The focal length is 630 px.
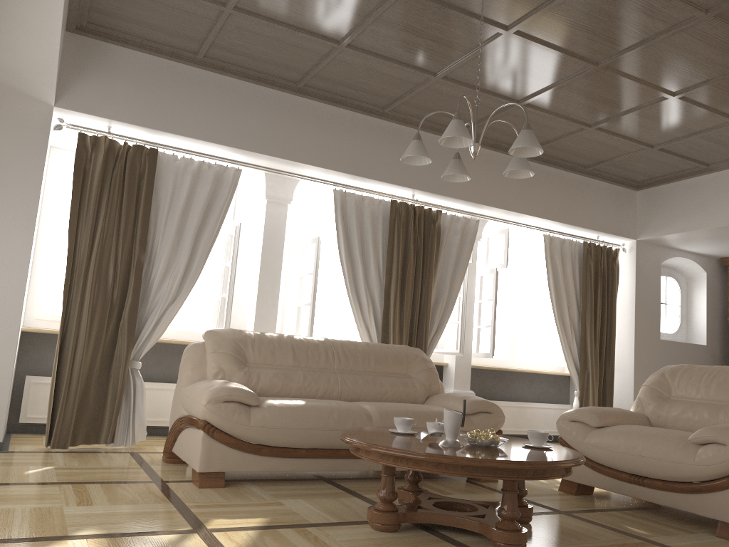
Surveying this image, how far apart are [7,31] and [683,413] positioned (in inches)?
177

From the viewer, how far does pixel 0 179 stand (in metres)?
4.13

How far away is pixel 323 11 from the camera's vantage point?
3.97 meters

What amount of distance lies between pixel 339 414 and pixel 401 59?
2.52 m

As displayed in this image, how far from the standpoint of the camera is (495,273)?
6423 millimetres

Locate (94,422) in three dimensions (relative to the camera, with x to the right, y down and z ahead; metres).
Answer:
(-1.90, 1.04, 4.43)

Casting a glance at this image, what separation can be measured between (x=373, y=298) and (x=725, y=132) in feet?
10.9

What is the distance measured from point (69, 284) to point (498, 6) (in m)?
3.38

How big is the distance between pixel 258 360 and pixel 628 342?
14.6 ft

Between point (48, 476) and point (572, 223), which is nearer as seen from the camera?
point (48, 476)

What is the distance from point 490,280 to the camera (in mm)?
7239

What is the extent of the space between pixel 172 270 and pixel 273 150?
122 centimetres

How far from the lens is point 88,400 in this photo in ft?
14.4

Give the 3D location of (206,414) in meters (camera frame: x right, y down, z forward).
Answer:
(-0.86, 0.77, 3.43)

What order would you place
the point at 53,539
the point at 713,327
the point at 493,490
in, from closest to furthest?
the point at 53,539 < the point at 493,490 < the point at 713,327

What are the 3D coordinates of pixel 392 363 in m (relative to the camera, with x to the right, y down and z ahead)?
(0.21, 0.67, 4.71)

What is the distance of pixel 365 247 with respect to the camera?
559 cm

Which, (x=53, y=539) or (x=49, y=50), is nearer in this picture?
(x=53, y=539)

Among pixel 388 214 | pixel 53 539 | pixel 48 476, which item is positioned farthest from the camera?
pixel 388 214

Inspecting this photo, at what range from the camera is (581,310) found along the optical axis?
6620 millimetres

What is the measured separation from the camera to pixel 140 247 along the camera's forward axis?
15.1 ft

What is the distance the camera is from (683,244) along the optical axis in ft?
22.9

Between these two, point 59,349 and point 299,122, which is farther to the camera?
point 299,122
